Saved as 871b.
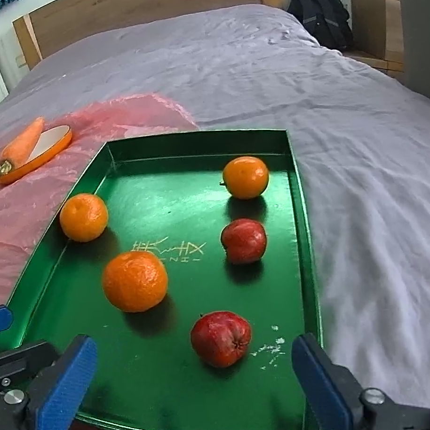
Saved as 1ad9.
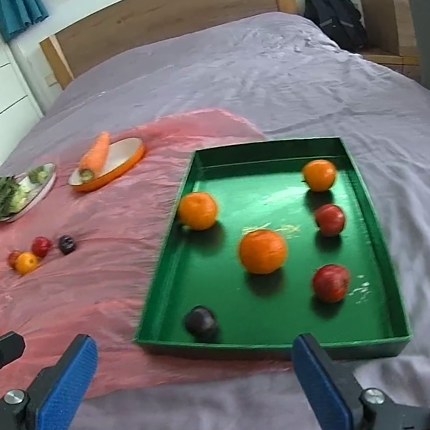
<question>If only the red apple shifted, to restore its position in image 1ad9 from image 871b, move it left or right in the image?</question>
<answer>right</answer>
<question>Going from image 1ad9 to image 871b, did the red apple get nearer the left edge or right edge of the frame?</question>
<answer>left edge</answer>
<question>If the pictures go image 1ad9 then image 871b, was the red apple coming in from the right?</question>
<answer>yes</answer>
